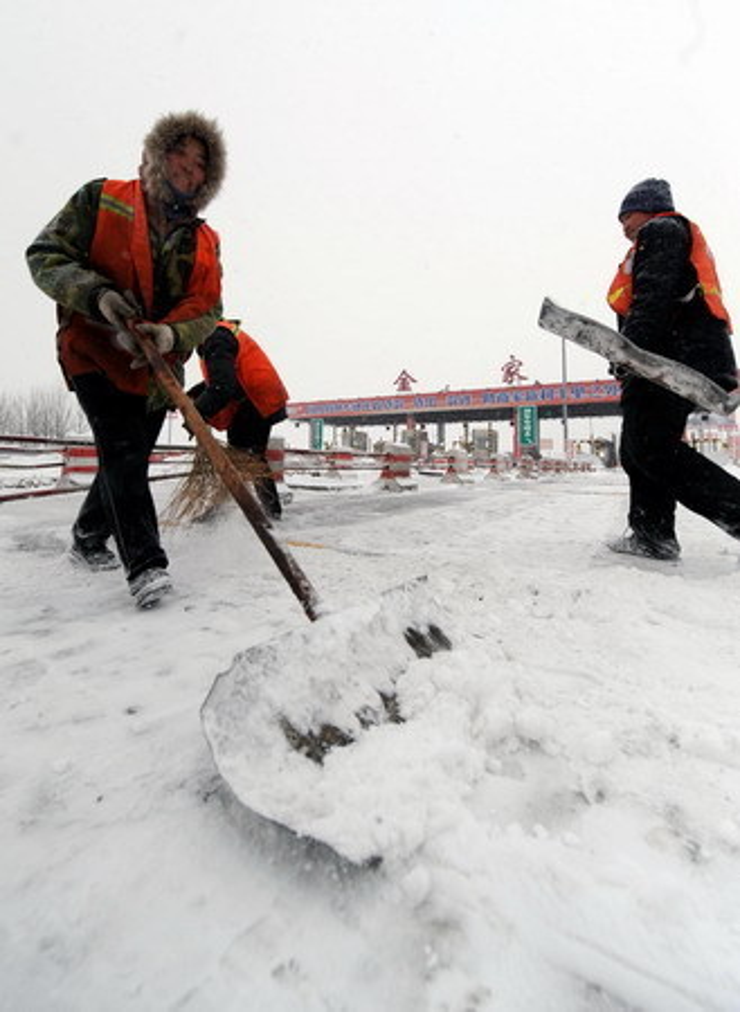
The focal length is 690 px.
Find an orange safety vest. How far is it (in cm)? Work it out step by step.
Location: (136, 277)
Endpoints: (104, 372), (138, 181)
Span in the image = √((138 - 104)² + (372 - 181)²) = 194 px
Real span ≈ 71.5 cm
Distance from the camera = focal length × real span / span in the image = 690 × 71.5 / 194 = 254.3 cm
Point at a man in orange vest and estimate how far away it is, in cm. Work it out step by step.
Location: (118, 293)
Endpoints: (109, 567), (163, 118)
Span in the image = √((163 - 109)² + (567 - 118)²) = 452 px
Real span ≈ 169.2 cm
Distance from the camera = focal length × real span / span in the image = 690 × 169.2 / 452 = 258.3 cm
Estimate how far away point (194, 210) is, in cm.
264.9
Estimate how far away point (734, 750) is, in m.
1.444
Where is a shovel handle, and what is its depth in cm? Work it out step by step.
Location: (228, 475)
Endpoints: (131, 324), (318, 617)
Span in the image = √((318 - 131)² + (617 - 324)²) = 348 px
Real span ≈ 108.0 cm
Distance from the camera = focal length × real span / span in the image = 690 × 108.0 / 348 = 214.1 cm
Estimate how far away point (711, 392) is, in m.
2.981
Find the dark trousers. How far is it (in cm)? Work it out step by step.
Location: (120, 475)
Endpoints: (104, 376), (131, 579)
Span in the image = √((131 - 104)² + (579 - 376)²) = 205 px
Real span ≈ 78.2 cm
Distance from the camera = focal length × real span / span in the image = 690 × 78.2 / 205 = 263.2 cm
